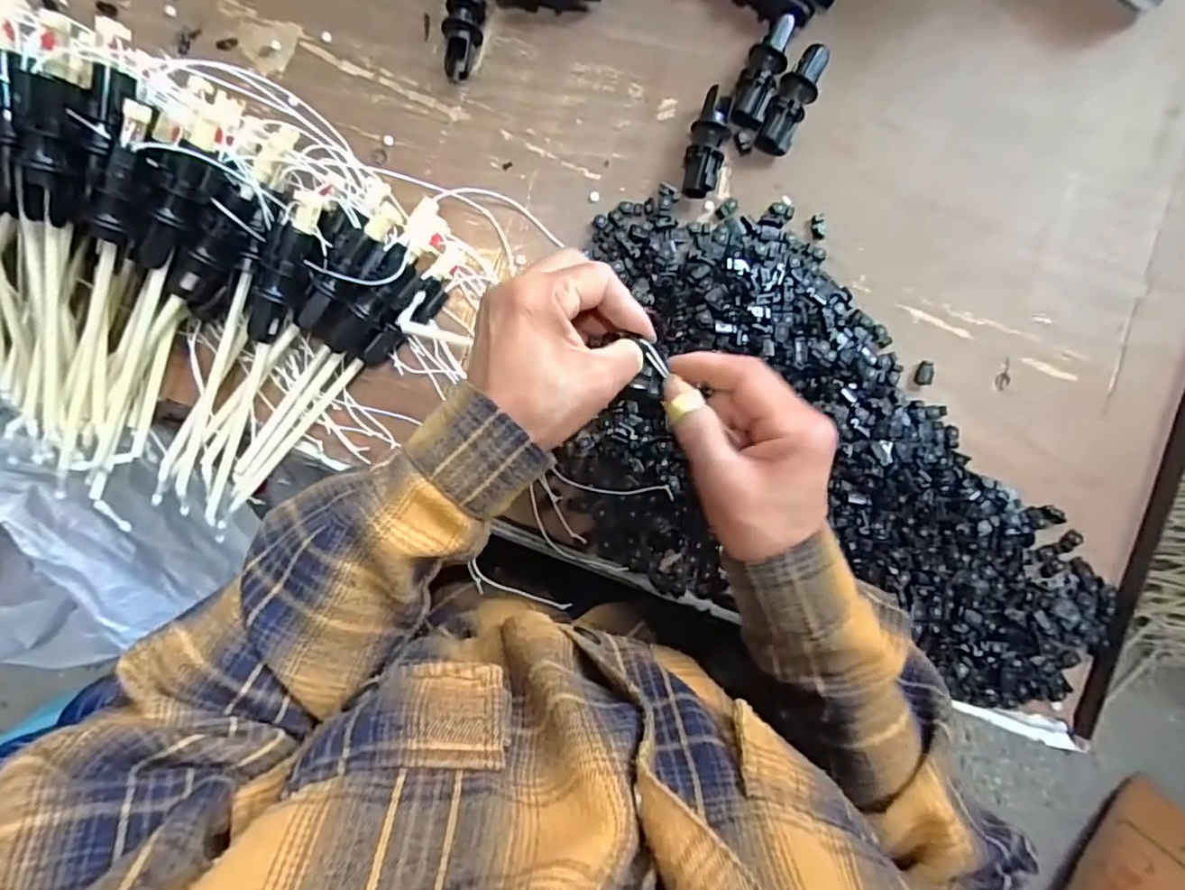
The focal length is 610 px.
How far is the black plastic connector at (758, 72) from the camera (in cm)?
38.9
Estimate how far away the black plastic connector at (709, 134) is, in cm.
38.8
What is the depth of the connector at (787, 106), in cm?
39.2
